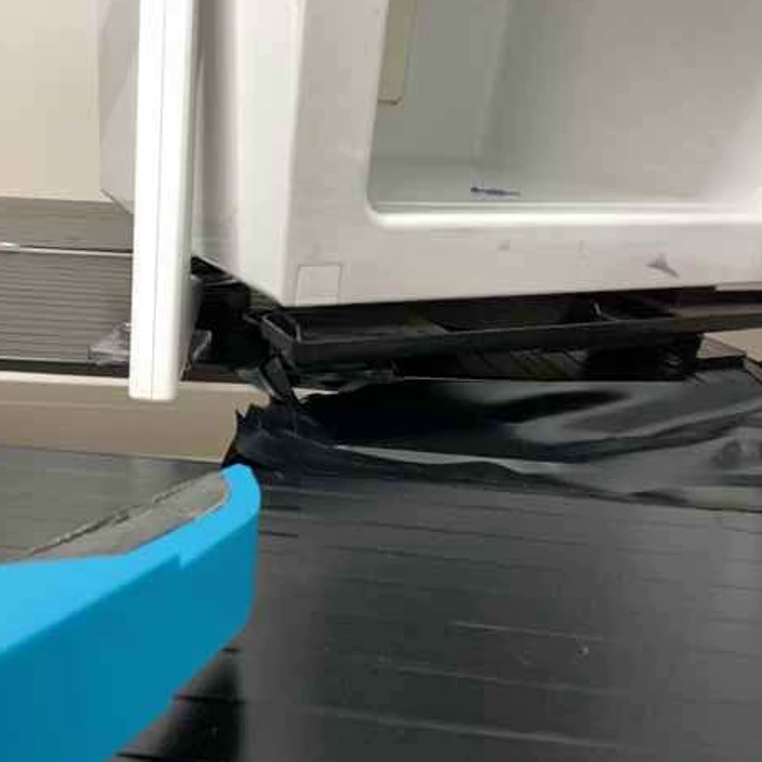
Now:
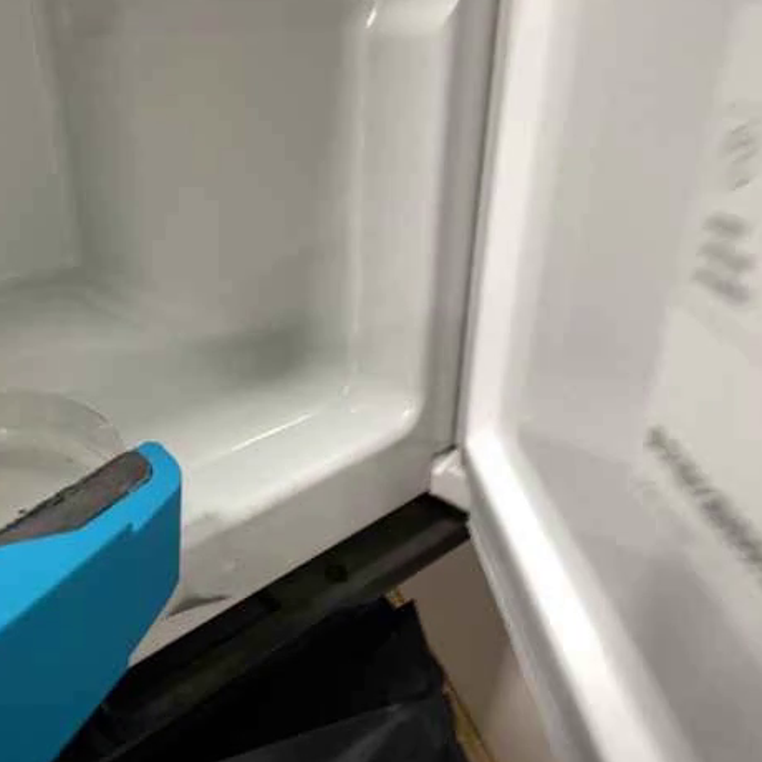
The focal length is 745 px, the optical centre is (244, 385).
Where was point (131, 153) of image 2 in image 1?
[565, 64]
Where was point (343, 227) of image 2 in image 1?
[752, 94]
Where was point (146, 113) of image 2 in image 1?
[589, 34]
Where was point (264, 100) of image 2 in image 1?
[702, 15]
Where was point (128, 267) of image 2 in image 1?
[533, 150]
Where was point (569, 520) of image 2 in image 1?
out of view
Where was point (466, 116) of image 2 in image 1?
out of view
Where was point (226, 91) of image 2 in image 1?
[669, 12]
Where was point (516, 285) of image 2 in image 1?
out of view
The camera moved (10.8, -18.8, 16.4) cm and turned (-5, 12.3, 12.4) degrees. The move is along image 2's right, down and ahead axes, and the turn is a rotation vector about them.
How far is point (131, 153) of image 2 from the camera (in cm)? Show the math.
In image 1: (565, 64)
Lens distortion: small
Corrected for the turn = (565, 64) rotated by (5, -12.3, -12.4) degrees = (320, -40)
Shift in y = -40 - 153 = -193 px
Pixels from centre = -40 - 385 = -425 px
Depth = (focal length × move down - pixels from centre × move ahead) / shift = (745 × (-18.8) - (-425) × 16.4) / (-193) = (-14006 - (-6970)) / (-193) = -7036 / (-193) = 36.5 cm
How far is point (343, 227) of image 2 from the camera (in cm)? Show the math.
In image 1: (752, 94)
Lens distortion: small
Corrected for the turn = (752, 94) rotated by (5, -12.3, -12.4) degrees = (488, -29)
Shift in y = -29 - 227 = -256 px
Pixels from centre = -29 - 385 = -414 px
Depth = (focal length × move down - pixels from centre × move ahead) / shift = (745 × (-18.8) - (-414) × 16.4) / (-256) = (-14006 - (-6789.6)) / (-256) = -7216.4 / (-256) = 28.2 cm
